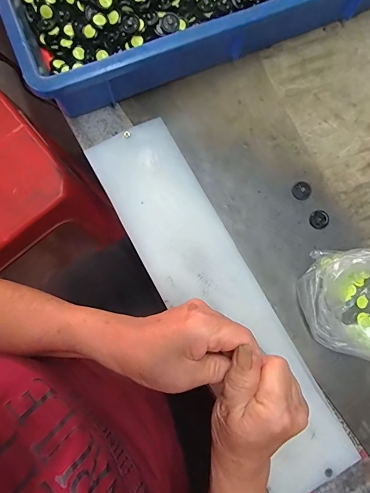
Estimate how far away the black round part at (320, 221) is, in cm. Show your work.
Edges: (308, 220), (329, 220)
Physical size ≈ 2.3 cm
Size in the image = 329 - 308 = 21 px
Focal length ≈ 340 px
Depth = focal length * physical size / size in the image = 340 * 2.3 / 21 = 37.2 cm
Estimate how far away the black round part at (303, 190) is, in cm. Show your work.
Edges: (291, 191), (312, 191)
Physical size ≈ 2.3 cm
Size in the image = 312 - 291 = 21 px
Depth = focal length * physical size / size in the image = 340 * 2.3 / 21 = 37.2 cm
